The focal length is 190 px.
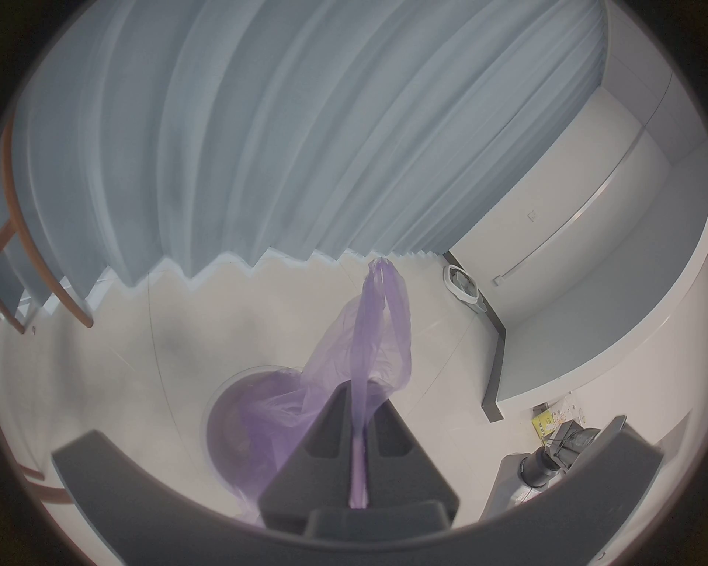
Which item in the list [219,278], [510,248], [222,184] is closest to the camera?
[222,184]

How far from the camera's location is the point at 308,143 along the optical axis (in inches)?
16.01

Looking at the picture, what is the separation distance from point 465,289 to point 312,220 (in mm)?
1616

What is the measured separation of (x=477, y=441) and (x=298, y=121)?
57.77 inches

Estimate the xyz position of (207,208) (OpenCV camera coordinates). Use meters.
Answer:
(-0.362, -0.188, 0.385)

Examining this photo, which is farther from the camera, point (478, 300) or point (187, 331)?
point (478, 300)

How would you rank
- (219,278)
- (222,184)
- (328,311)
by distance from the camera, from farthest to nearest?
(328,311)
(219,278)
(222,184)

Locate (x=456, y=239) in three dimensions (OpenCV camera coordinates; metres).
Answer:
(1.072, -0.455, 1.812)

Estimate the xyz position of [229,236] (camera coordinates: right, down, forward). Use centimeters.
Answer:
(-40.9, -15.6, 55.9)

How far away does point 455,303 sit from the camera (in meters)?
1.472

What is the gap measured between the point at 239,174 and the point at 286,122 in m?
0.185

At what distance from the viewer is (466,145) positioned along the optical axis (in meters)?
0.666

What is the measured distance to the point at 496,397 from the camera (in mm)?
860

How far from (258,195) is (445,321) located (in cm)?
125.7

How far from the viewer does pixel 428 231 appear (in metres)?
1.276

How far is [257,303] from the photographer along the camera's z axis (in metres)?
0.603

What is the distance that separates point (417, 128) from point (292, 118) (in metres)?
0.417

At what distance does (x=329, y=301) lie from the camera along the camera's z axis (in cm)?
77.8

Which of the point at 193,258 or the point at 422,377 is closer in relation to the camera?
the point at 193,258

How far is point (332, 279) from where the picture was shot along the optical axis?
0.864m

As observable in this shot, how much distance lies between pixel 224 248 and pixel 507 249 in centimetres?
224.9

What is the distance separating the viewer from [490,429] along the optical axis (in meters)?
0.806

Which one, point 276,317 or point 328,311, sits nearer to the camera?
point 276,317
